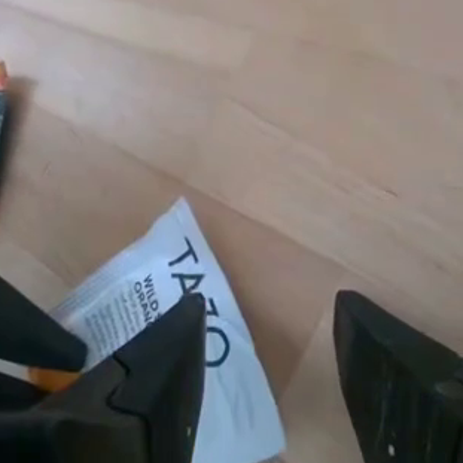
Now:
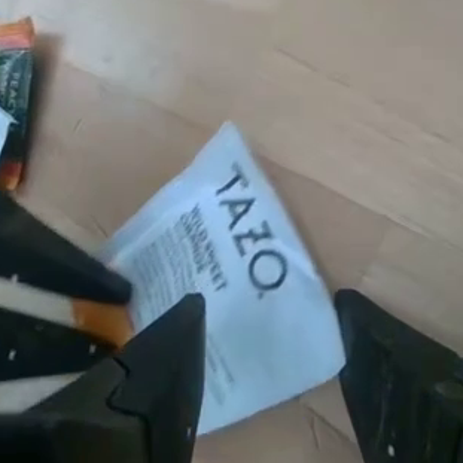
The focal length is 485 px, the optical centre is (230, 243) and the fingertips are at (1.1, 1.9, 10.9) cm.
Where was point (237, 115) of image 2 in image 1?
[199, 166]
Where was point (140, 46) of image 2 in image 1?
[110, 95]
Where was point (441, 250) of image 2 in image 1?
[389, 299]
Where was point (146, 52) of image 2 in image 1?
[115, 101]
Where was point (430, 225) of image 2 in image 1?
[380, 275]
